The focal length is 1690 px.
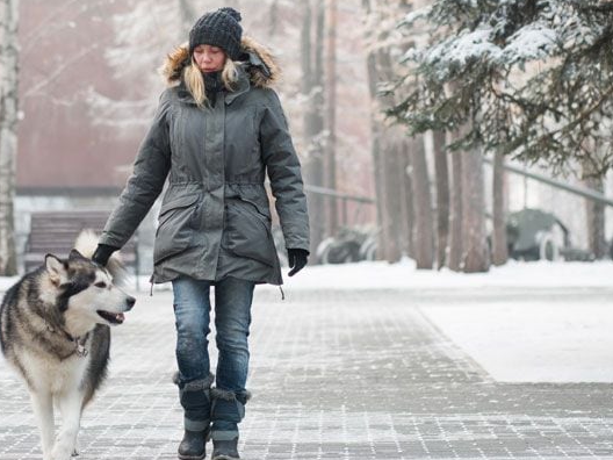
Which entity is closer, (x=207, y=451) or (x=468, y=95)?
(x=207, y=451)

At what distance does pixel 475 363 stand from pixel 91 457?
618 cm

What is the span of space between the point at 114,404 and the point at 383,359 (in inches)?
161

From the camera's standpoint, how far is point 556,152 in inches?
571

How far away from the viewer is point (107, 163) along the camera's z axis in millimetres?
53682

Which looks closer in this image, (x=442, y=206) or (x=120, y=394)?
(x=120, y=394)

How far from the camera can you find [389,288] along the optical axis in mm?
30580

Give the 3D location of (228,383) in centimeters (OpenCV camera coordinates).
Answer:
(-38, 75, 830)

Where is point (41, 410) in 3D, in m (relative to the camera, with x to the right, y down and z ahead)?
(-1.30, 0.88, 8.29)

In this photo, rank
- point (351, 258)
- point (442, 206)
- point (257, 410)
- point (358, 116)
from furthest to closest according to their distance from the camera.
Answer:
point (358, 116), point (351, 258), point (442, 206), point (257, 410)

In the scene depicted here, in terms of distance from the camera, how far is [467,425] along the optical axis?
9836mm

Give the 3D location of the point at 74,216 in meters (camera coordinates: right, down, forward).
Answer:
(-4.42, -0.25, 32.27)

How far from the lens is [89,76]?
54.2 meters

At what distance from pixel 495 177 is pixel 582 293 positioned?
41.0 ft

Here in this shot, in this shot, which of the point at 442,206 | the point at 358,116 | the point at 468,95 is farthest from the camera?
the point at 358,116

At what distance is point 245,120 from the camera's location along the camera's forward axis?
321 inches

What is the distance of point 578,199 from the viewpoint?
61394 millimetres

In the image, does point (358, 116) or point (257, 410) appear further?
point (358, 116)

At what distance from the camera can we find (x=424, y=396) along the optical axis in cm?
1160

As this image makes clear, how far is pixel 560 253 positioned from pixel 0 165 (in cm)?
1633

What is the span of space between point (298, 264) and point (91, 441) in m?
1.98

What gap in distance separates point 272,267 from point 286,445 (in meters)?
1.29

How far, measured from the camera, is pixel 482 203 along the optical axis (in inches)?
1371
